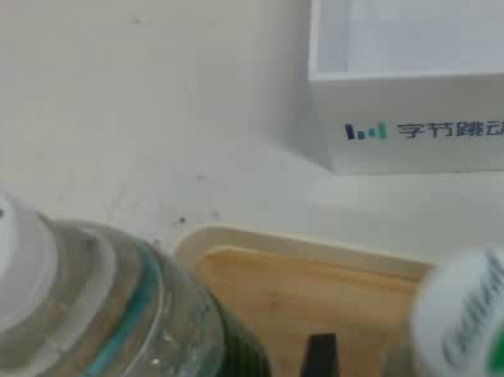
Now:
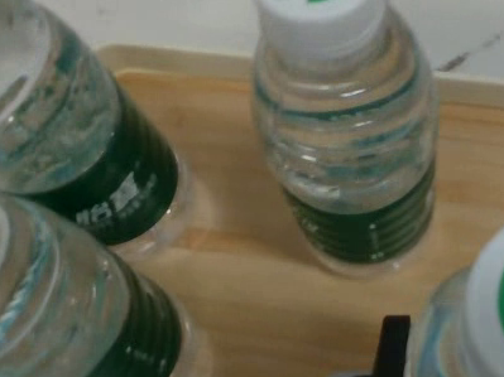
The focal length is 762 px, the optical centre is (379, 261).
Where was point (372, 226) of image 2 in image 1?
out of view
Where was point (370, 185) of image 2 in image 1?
out of view
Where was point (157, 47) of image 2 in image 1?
[258, 231]
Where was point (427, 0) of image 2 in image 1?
out of view
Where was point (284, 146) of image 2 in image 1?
out of view
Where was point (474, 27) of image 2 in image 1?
out of view
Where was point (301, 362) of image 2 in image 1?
out of view
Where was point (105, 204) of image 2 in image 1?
out of view
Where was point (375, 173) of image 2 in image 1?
out of view
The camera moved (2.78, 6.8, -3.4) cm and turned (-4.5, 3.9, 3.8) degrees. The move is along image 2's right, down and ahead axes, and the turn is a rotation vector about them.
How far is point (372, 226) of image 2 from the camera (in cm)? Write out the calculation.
Match in image 1: out of view, so can't triangulate
Estimated depth ≈ 27.7 cm
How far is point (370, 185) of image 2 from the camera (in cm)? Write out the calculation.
Match in image 1: out of view, so can't triangulate
Estimated depth ≈ 24.4 cm
